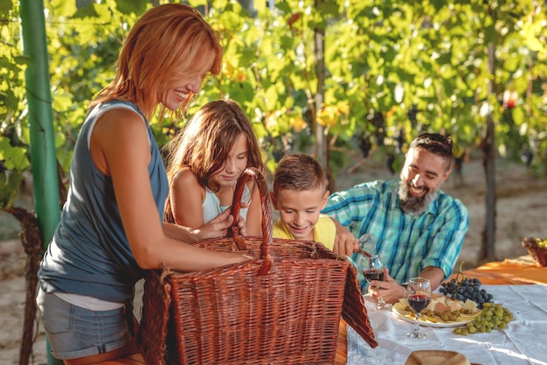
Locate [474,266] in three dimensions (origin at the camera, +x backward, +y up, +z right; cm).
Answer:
(-565, -78, 185)

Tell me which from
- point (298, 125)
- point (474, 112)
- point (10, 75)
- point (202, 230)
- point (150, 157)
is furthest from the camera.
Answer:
point (474, 112)

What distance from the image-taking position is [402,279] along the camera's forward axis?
115 inches

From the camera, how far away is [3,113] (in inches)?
109

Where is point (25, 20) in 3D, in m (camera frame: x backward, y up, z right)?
(-2.48, 0.66, -1.01)

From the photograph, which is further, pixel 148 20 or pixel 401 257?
pixel 401 257

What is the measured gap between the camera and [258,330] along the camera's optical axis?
152 centimetres

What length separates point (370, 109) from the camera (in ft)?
13.7

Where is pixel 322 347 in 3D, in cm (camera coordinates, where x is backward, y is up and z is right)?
(-164, -44, 13)

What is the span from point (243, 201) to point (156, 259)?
78 cm

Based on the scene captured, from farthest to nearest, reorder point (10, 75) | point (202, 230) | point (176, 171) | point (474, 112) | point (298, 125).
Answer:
point (474, 112), point (298, 125), point (10, 75), point (176, 171), point (202, 230)

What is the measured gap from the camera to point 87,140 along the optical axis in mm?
1445

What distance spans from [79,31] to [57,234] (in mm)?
1929

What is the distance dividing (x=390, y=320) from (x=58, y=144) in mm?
2034

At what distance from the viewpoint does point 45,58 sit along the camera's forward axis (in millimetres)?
2547

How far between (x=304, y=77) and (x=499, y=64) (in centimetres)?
238

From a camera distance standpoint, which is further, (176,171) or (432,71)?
(432,71)

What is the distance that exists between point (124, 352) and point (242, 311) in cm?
41

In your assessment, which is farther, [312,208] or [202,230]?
[312,208]

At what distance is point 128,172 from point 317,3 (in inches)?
100

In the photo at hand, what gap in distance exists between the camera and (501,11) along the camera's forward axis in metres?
3.87

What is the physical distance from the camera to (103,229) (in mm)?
1516

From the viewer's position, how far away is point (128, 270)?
1.58 m
